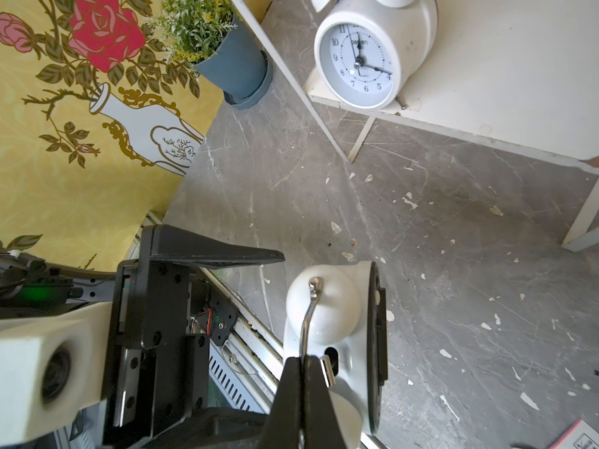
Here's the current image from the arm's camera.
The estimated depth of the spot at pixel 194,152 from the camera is 70.0cm.
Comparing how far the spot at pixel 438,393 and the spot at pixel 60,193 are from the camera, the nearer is the spot at pixel 438,393.
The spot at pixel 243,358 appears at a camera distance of 42.0cm.
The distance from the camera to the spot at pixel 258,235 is 47.4cm.
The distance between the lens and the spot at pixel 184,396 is 16.5cm.
